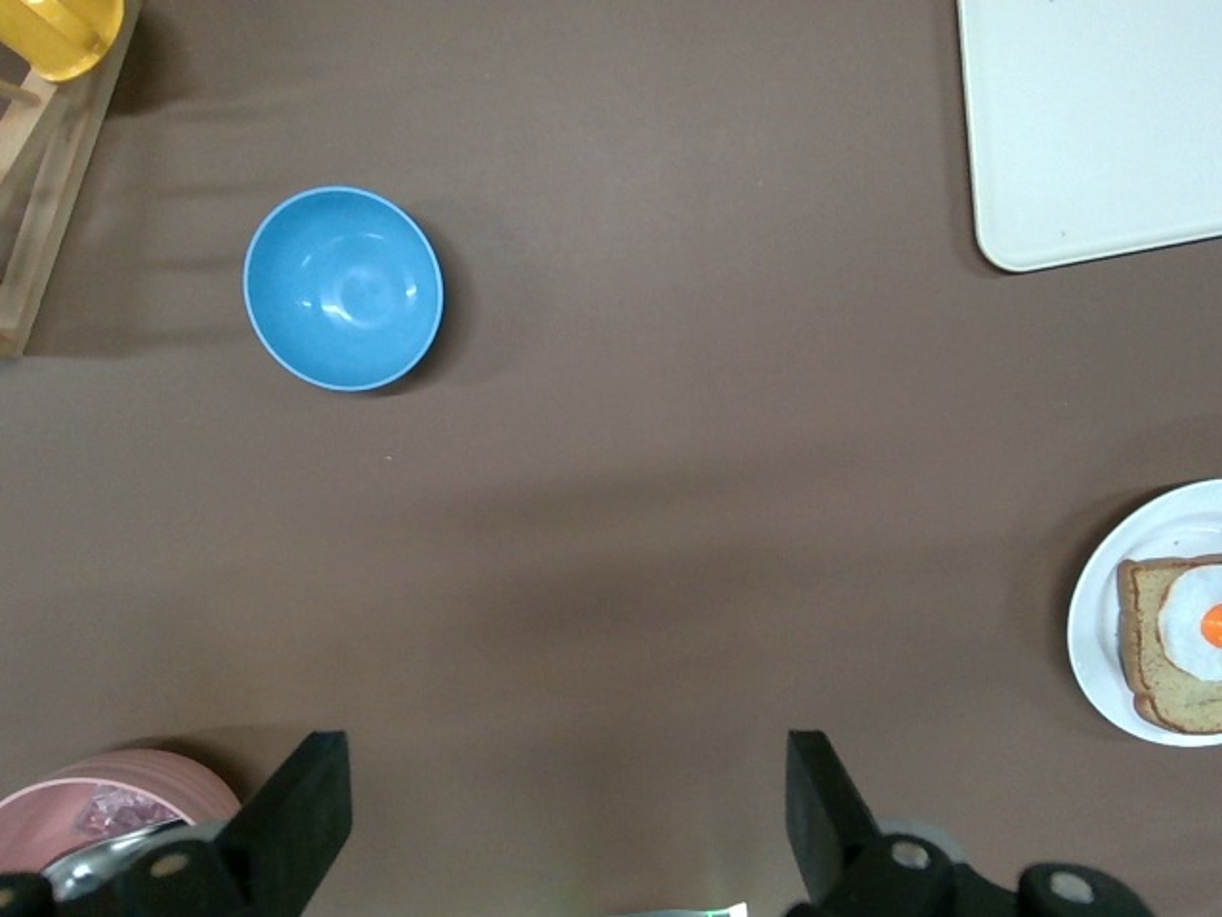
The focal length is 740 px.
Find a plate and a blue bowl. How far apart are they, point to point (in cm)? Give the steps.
Plate: pixel (1098, 633), depth ~ 58.3 cm
Blue bowl: pixel (344, 291), depth ~ 53.9 cm
Offset in the image plane ~ 63.8 cm
Depth offset = 58.3 - 53.9 = 4.4 cm
Straight-line distance = sqrt(offset in the image plane**2 + depth offset**2) = sqrt(63.8**2 + 4.4**2) = 64.0 cm
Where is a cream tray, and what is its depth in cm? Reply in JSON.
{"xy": [1098, 134], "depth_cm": 52.5}
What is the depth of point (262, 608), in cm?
59.4
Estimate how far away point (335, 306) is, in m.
0.541
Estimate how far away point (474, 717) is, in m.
0.613
